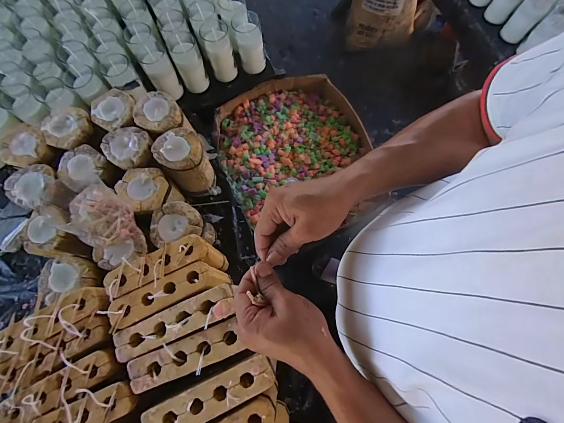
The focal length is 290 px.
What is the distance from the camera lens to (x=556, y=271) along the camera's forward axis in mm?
165

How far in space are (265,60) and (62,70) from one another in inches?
19.22

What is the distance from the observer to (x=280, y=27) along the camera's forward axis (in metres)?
1.630

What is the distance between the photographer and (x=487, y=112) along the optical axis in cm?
33.4

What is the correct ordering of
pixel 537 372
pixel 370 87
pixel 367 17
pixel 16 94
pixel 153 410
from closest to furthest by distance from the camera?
pixel 537 372, pixel 153 410, pixel 16 94, pixel 367 17, pixel 370 87

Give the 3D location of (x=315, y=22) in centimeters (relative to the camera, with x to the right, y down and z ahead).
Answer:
(19.6, -111.0, 172.5)

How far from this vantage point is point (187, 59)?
2.219ft

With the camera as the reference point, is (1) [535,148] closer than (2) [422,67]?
Yes

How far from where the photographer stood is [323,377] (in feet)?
0.931

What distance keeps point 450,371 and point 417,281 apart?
7.0 cm

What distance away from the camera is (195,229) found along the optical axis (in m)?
0.535

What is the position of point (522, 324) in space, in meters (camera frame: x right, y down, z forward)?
(0.143, 0.067, 0.174)

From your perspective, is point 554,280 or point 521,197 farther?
point 521,197

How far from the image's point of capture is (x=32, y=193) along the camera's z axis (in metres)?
0.548

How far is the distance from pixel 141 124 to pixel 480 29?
987 mm

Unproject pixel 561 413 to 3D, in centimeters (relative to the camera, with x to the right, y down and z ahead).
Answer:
(14.2, 10.3, 14.9)

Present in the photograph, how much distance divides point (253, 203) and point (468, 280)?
591 mm

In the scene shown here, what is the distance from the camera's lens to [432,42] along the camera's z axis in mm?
1492

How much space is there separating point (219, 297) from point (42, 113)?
60.8cm

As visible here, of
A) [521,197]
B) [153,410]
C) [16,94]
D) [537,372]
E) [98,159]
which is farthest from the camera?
[16,94]

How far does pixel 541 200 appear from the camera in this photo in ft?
0.597

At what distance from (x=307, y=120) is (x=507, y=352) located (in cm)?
75.2
